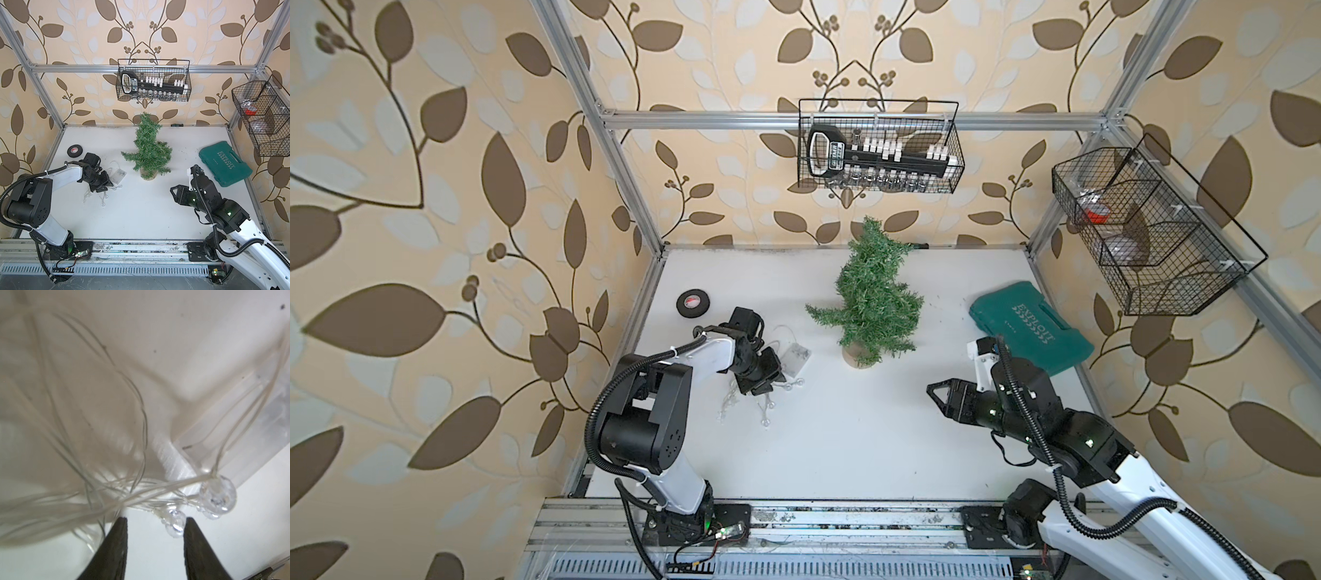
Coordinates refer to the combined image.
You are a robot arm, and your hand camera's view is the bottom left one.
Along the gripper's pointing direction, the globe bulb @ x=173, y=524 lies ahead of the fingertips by 2.4 cm.
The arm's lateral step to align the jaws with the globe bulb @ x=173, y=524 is 1.4 cm to the right.
